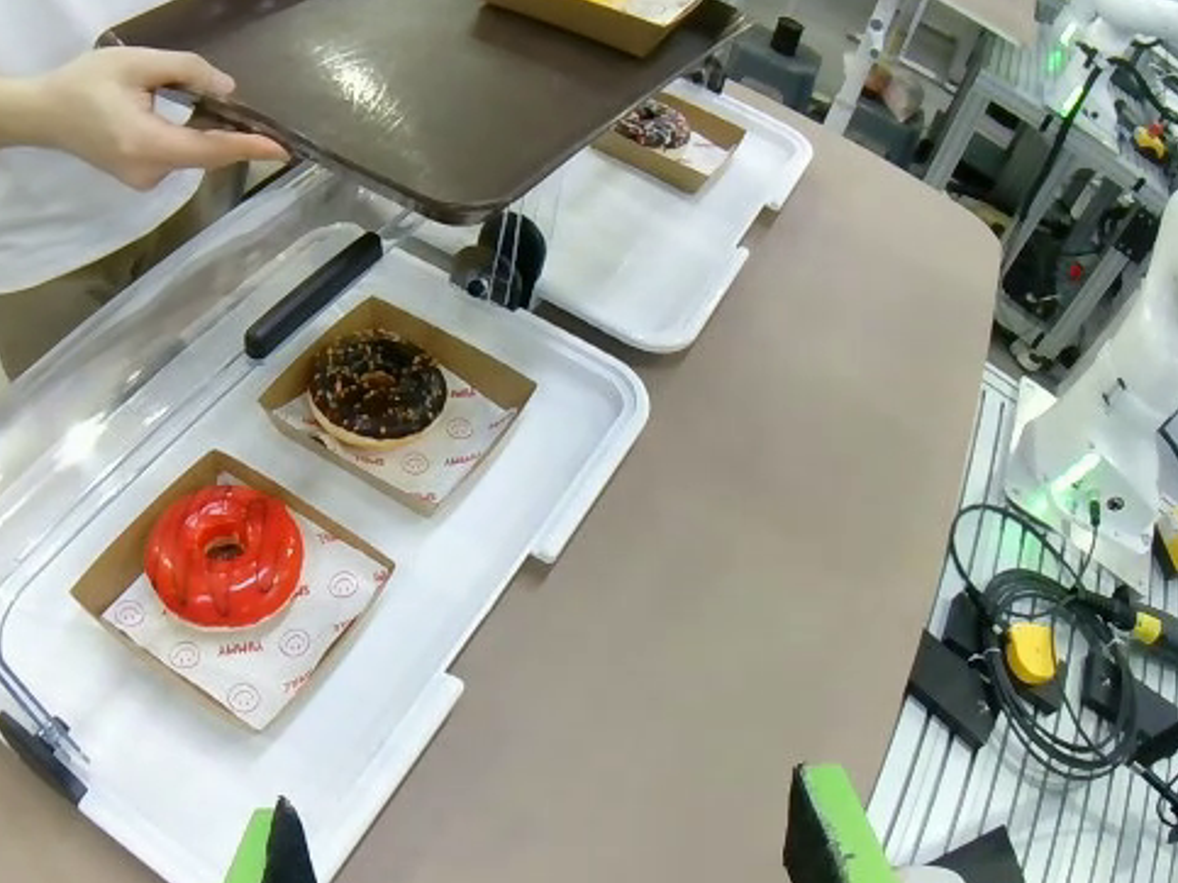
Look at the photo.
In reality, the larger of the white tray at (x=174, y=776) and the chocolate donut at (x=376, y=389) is the white tray.
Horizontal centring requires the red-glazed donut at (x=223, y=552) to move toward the right.
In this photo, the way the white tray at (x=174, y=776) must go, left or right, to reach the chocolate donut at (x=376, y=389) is right.
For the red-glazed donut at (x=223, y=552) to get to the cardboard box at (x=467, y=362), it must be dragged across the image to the right.
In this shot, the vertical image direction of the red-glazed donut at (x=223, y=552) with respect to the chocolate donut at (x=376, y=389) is down.
